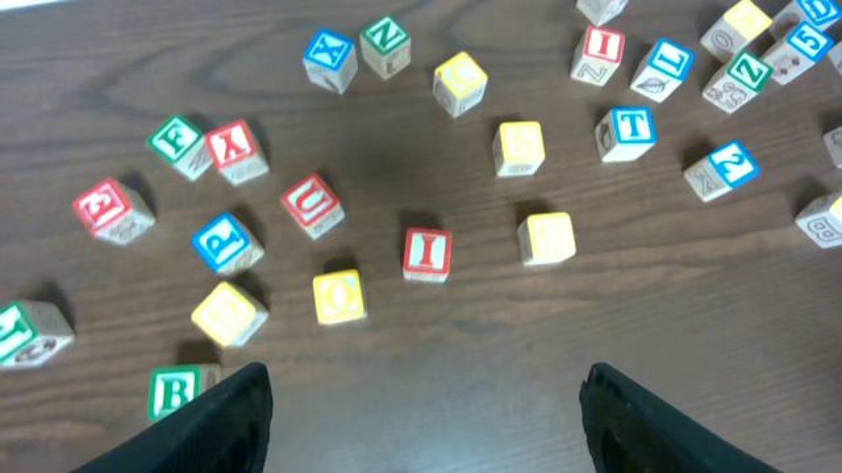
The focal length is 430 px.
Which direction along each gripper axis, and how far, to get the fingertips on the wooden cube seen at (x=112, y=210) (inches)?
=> In the gripper's frame, the offset from the fingertips to the wooden cube seen at (x=112, y=210) is 8.2 in left, 1.5 in down and 7.6 in forward.
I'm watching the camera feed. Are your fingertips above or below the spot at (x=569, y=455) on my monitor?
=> In the photo, the fingertips are above the spot at (x=569, y=455).
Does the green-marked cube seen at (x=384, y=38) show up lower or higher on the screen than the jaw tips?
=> The green-marked cube seen at (x=384, y=38) is higher in the picture.
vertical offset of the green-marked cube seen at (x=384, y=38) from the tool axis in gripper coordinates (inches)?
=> In the gripper's own frame, the vertical correction needed to align with the green-marked cube seen at (x=384, y=38) is 2.6 in up.
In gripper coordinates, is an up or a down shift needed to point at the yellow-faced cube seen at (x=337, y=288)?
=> In the end effector's frame, the vertical direction toward the yellow-faced cube seen at (x=337, y=288) is down.
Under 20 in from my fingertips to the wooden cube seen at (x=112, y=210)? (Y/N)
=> Y
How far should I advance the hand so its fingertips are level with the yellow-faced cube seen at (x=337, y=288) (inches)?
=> That'd be 6.4 in.
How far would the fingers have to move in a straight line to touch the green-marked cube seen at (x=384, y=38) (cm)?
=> I'd put it at 29.8 cm.
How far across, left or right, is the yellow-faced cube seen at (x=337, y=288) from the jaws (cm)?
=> Roughly 5.5 cm left for the yellow-faced cube seen at (x=337, y=288).
